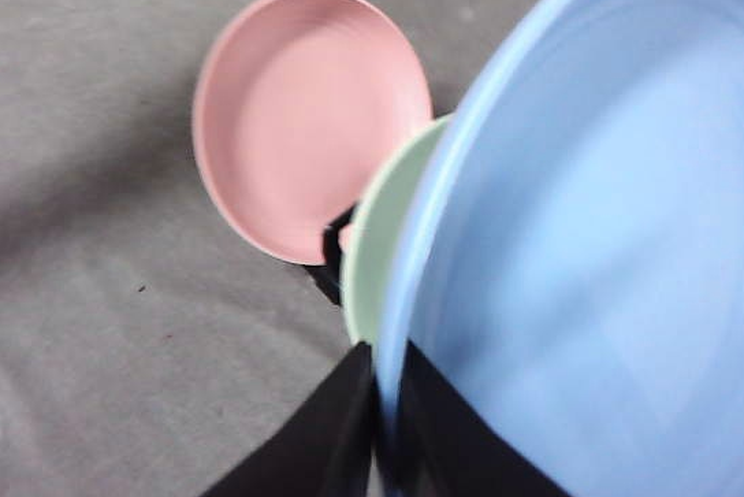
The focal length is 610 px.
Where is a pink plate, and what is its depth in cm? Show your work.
Position in the image: (311, 92)
Opposite edges: (222, 214), (377, 8)
Apparent size = sqrt((377 - 222)**2 + (214 - 8)**2) = 258 px
True size ~ 18.7 cm
Depth = focal length * true size / apparent size = 610 * 18.7 / 258 = 44.2 cm
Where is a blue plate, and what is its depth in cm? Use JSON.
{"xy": [599, 275], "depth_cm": 15.6}
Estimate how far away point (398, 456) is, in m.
0.109
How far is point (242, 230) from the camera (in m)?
0.416
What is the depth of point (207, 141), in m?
0.405
